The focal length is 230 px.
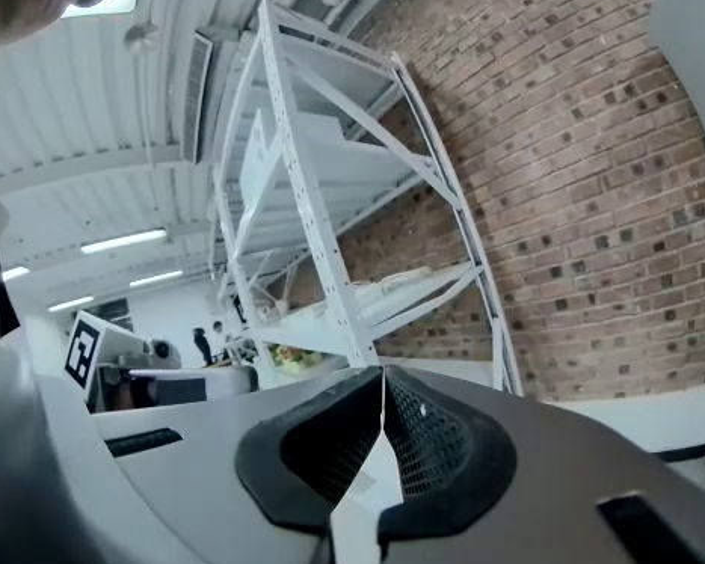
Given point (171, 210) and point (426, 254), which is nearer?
point (426, 254)

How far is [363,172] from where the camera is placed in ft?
2.290

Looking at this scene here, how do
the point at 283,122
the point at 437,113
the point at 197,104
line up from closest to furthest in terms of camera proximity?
the point at 283,122 < the point at 437,113 < the point at 197,104

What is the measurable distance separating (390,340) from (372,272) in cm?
43.6

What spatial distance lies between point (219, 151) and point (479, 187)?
7.213ft

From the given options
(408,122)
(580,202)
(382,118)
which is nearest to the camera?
(580,202)

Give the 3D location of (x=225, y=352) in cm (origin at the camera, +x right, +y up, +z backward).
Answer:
(-233.1, -130.7, -394.9)

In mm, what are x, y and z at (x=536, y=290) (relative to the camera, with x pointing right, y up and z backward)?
(658, -45, -669)

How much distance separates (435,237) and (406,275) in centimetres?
36.0

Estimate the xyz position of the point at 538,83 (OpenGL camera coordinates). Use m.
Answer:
(0.597, 0.648, -0.432)

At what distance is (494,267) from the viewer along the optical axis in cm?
77.6

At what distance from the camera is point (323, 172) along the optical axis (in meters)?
0.614

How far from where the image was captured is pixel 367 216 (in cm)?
123.1

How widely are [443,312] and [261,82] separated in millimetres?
1197

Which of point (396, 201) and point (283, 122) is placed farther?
point (396, 201)

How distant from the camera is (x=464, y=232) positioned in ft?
2.398

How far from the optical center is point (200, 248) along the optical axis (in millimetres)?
5092

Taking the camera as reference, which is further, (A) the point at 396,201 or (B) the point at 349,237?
(B) the point at 349,237

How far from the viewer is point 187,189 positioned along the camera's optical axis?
2.655 metres

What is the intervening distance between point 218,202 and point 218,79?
2.966 ft

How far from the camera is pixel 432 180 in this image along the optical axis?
653 millimetres

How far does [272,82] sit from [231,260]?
3.266 feet

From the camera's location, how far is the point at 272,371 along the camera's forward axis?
1188 mm
